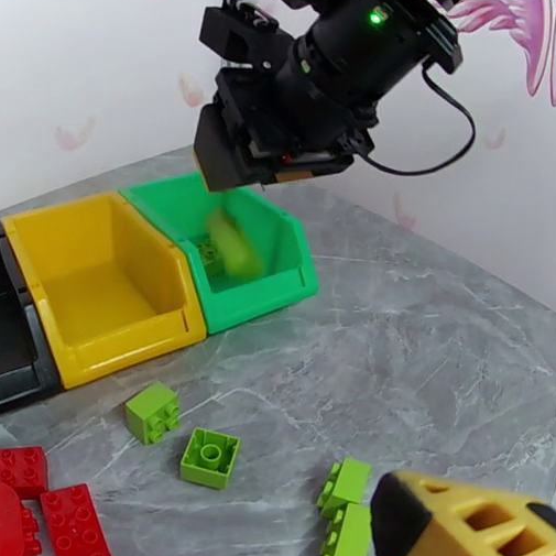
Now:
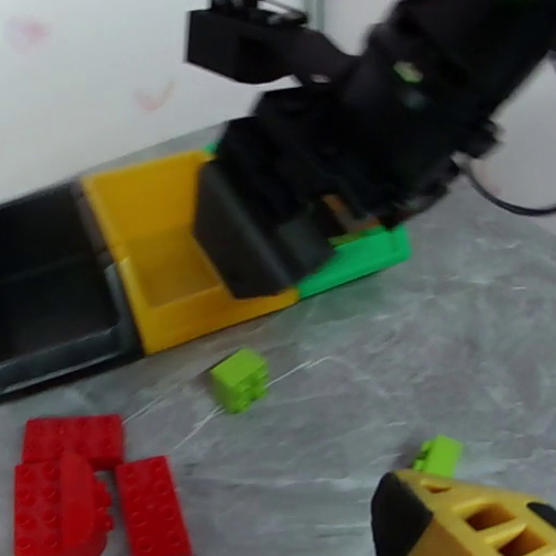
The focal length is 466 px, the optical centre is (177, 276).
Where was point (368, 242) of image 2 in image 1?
[276, 278]
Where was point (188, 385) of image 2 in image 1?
[105, 418]
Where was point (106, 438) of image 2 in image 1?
[30, 468]
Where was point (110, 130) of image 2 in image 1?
[31, 169]
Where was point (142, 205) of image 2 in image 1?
[60, 245]
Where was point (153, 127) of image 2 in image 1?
[73, 166]
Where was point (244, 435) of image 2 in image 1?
[160, 463]
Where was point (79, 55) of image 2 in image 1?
[5, 95]
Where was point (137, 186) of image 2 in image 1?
[54, 227]
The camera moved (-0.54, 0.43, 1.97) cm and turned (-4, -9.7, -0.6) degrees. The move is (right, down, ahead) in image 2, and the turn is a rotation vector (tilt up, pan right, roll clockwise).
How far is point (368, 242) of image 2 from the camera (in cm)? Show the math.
Match in image 1: (276, 278)
Lens distortion: too large to triangulate
Depth ≈ 35.7 cm
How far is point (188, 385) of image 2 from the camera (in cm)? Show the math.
Match in image 1: (105, 418)
Lens distortion: too large to triangulate
Depth ≈ 32.1 cm
